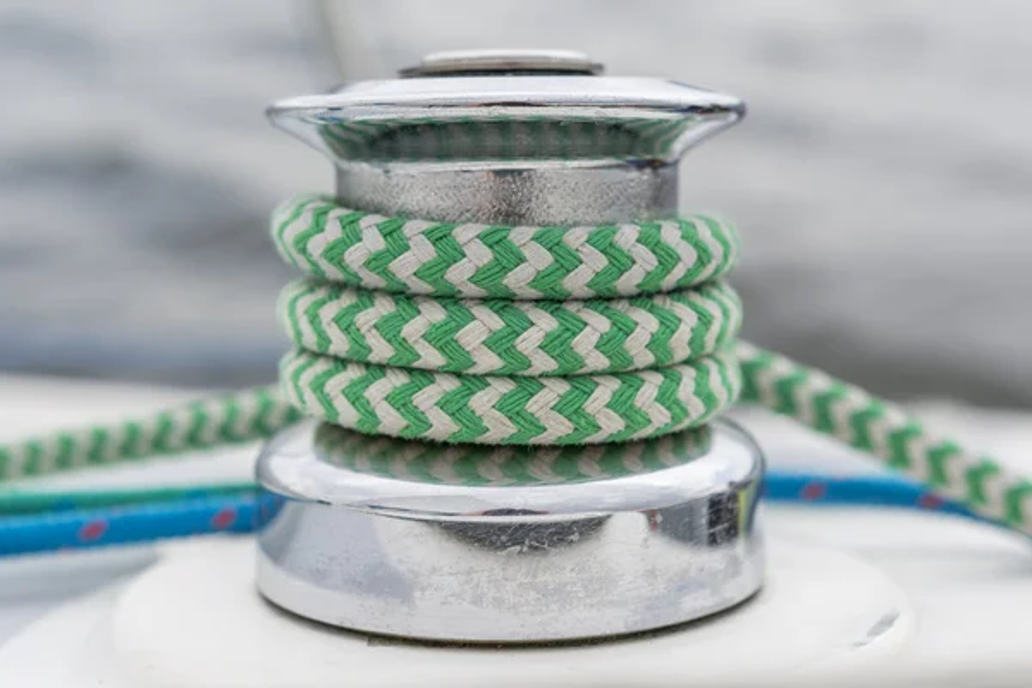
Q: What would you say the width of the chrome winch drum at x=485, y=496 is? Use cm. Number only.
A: 12
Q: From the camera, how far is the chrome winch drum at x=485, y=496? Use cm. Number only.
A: 47
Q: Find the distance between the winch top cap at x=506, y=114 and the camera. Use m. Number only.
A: 0.46
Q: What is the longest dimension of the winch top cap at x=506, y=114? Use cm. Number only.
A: 12
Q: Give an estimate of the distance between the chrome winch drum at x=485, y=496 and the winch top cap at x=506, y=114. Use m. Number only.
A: 0.09
